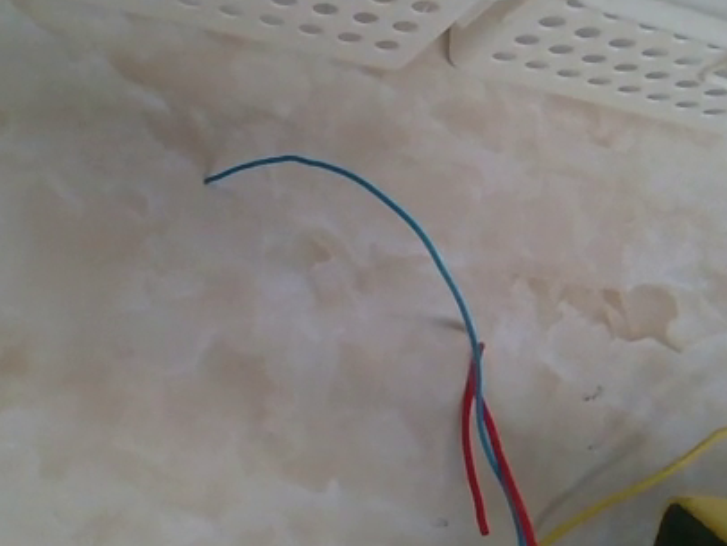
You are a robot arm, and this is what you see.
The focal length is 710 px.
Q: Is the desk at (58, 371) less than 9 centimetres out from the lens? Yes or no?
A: No.
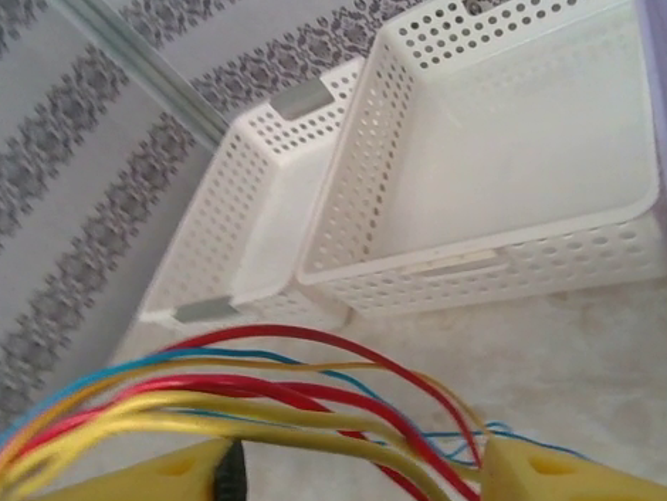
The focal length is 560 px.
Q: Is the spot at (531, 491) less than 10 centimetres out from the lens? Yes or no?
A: Yes.
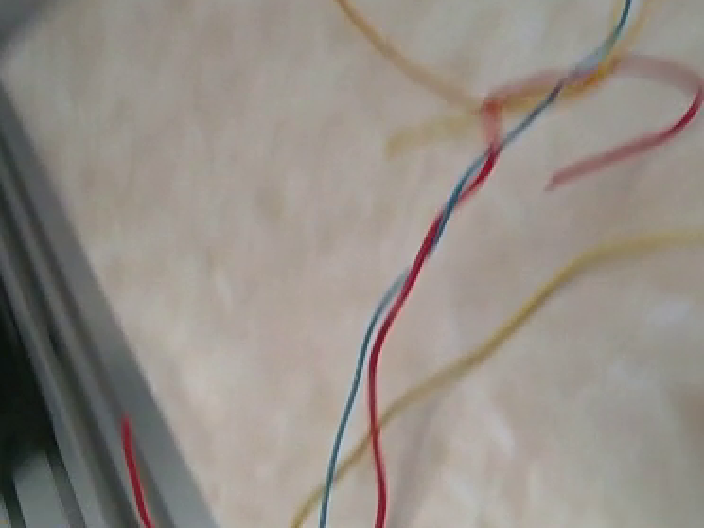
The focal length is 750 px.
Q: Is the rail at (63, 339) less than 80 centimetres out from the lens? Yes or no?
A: Yes.
